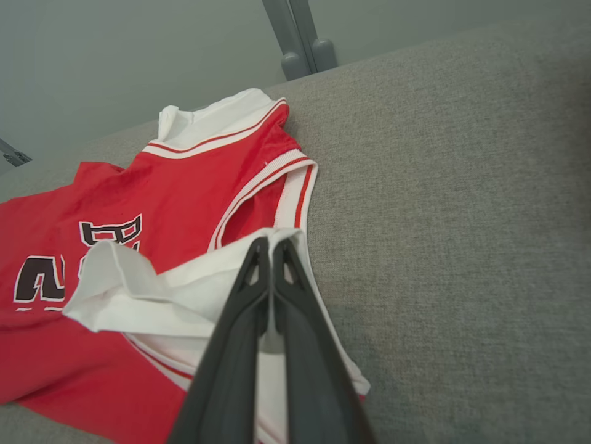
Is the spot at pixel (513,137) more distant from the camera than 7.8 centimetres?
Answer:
yes
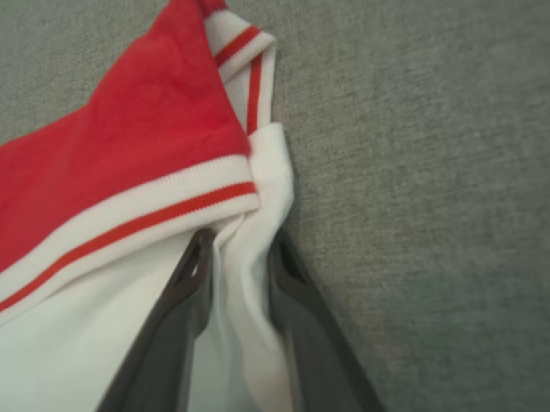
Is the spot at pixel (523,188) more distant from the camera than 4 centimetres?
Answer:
yes
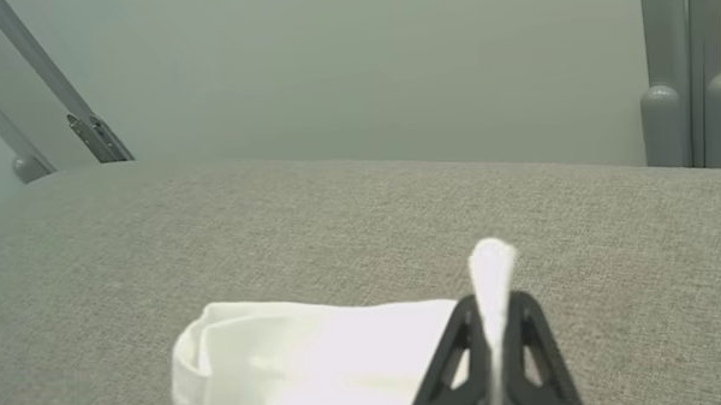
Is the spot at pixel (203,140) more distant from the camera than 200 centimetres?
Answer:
no
